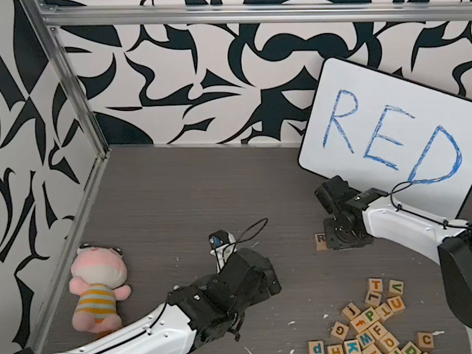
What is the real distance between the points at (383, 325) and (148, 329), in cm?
52.1
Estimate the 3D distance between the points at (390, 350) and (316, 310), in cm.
17.3
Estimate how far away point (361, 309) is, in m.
0.895
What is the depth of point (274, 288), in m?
0.770
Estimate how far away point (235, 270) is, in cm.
63.0
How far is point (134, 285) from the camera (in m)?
0.954
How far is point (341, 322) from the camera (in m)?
0.888
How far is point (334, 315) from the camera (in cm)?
91.1
